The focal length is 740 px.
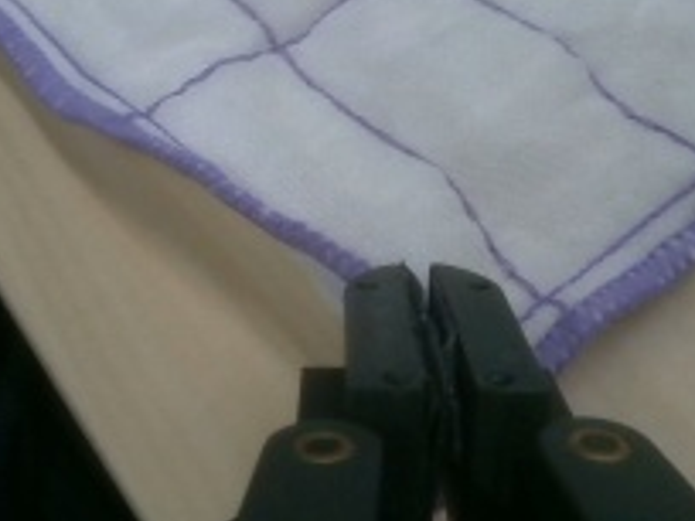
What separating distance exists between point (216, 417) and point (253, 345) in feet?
0.047

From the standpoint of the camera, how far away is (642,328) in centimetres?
13.0

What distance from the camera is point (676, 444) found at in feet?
0.399

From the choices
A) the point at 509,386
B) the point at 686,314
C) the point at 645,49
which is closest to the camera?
the point at 509,386

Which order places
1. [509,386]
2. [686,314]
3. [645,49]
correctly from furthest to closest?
[645,49], [686,314], [509,386]

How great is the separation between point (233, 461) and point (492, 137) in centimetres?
7.9

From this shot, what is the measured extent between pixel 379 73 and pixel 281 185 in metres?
0.038

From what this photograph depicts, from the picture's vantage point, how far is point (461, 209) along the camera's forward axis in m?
0.131

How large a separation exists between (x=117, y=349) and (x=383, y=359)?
0.242ft

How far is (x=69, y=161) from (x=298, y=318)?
6.2 centimetres

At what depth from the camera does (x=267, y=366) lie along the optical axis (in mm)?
133

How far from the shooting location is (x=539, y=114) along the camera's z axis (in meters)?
0.149

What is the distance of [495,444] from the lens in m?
0.074

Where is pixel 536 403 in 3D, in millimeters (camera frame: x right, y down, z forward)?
(19, 14, 73)

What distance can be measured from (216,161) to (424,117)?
43 millimetres

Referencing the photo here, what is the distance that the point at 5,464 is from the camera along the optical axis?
214 mm

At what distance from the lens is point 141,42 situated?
16.3 cm

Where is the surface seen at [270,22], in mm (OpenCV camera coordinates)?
(-17, -53, 164)

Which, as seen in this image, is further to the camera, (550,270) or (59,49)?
(59,49)

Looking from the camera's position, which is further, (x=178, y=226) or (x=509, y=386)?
(x=178, y=226)

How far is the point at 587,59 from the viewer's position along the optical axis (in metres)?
0.154

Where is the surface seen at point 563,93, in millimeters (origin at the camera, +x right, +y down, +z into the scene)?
(44, -34, 151)

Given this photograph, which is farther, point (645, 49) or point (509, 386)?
point (645, 49)
